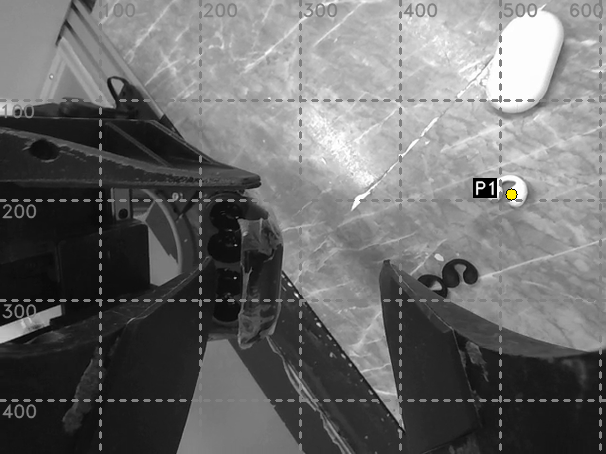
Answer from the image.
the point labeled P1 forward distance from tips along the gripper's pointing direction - 11.1 cm
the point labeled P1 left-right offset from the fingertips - right 15.2 cm
